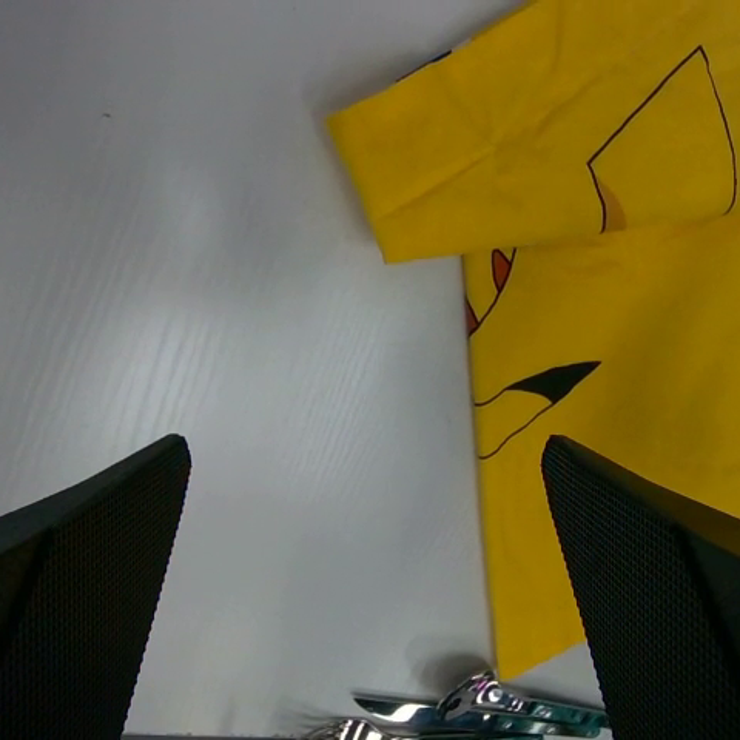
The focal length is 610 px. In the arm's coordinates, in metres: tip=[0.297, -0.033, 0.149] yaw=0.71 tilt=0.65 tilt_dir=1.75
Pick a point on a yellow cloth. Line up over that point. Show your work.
Yellow cloth: at (689, 343)
Where the gripper would land: (255, 322)
Gap right in the image ≈ 0.258 m
Gap up in the image ≈ -0.033 m
Image right, in the arm's axes = (cos(yaw), sin(yaw)) = (cos(0.71), sin(0.71)) = (0.758, 0.652)
Image up, in the arm's axes = (-sin(yaw), cos(yaw)) = (-0.652, 0.758)
Move = gap right × image right + gap up × image up = 0.258 × (0.758, 0.652) + (-0.033) × (-0.652, 0.758) = (0.217, 0.143) m
Goal = tip + move = (0.297, -0.033) + (0.217, 0.143) = (0.514, 0.110) m
Length of the move = √(0.217² + 0.143²) = 0.260 m
Lined up already (within 0.02 m)? 0.260 ≥ 0.02, so no
